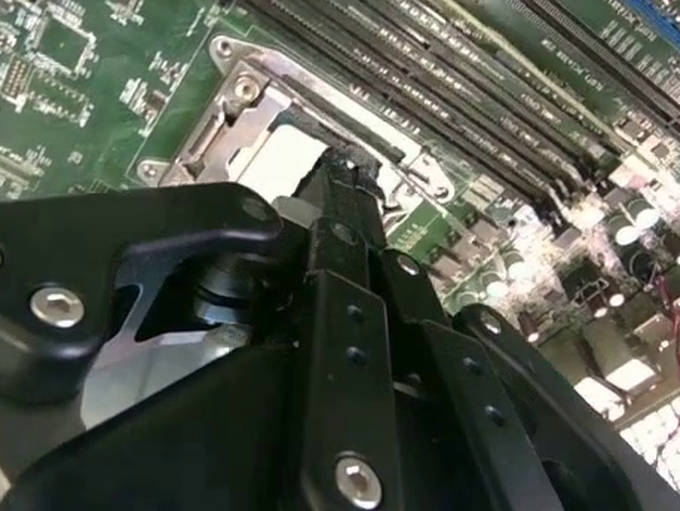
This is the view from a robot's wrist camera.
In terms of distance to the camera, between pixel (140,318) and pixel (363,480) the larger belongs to pixel (140,318).
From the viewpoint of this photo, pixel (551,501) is 75 mm away.
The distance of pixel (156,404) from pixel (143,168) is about 161 mm.
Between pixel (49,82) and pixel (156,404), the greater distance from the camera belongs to pixel (49,82).
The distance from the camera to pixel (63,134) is 205 mm.
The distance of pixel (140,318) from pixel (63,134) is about 141 mm.
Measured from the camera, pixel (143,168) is 213 mm away.
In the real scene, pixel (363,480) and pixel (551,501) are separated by 26 mm, point to point.
